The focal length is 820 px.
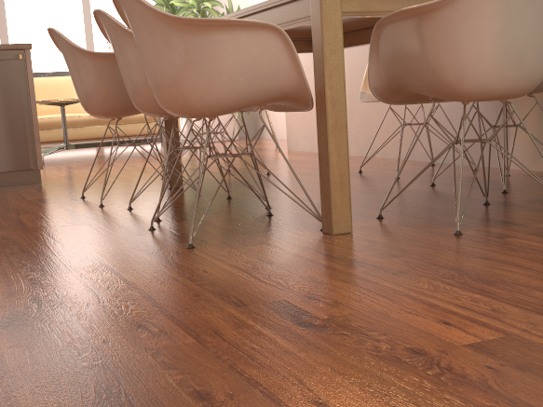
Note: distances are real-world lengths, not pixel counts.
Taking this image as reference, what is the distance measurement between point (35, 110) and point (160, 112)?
2247 mm

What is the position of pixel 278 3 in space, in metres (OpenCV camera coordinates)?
(0.03, -0.70, 2.92)

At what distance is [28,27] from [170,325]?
921 centimetres

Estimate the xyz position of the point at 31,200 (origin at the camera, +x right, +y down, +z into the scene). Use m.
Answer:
(-1.28, -0.01, 4.40)

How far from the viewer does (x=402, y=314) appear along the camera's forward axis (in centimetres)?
170

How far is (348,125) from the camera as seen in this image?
621 cm

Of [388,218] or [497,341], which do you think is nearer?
[497,341]

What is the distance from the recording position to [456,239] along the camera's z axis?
8.20 feet

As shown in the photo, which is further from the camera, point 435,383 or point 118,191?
point 118,191

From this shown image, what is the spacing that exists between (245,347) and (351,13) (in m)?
1.48

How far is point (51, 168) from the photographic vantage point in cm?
686

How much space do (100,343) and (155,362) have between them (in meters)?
0.20

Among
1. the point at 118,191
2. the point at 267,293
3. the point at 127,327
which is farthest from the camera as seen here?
the point at 118,191

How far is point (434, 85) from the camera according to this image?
2692 millimetres

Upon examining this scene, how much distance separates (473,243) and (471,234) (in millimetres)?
161

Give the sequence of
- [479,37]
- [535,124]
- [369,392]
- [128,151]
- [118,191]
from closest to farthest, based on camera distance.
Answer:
[369,392], [479,37], [535,124], [118,191], [128,151]

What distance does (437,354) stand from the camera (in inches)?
56.2

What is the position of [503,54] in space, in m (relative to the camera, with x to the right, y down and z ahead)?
(0.73, -0.47, 2.58)

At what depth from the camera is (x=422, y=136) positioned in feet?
17.4

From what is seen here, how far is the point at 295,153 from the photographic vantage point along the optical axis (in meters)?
6.84

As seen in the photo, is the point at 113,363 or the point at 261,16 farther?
the point at 261,16

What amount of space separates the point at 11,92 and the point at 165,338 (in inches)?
159

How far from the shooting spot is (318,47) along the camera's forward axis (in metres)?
2.67
